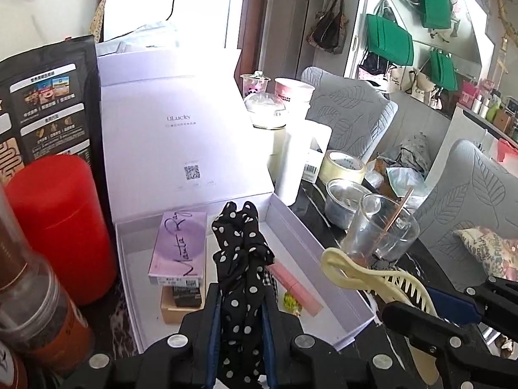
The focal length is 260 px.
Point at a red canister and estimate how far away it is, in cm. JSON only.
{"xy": [61, 226], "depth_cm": 18.4}
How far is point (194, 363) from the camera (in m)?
0.073
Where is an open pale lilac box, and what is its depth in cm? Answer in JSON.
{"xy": [348, 310], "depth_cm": 26.2}
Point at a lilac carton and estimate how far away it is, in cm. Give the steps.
Location: (179, 249)
Edge pixels: (154, 247), (205, 249)
Size in pixels = √((205 - 154)² + (249 - 247)²) = 51 px
True size ≈ 5.0 cm
Distance = focal length · true size / size in pixels = 260 · 5.0 / 51 = 25.5 cm
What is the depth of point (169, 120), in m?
0.335
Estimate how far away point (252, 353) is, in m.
0.099
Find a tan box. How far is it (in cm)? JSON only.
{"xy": [181, 304], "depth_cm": 23.1}
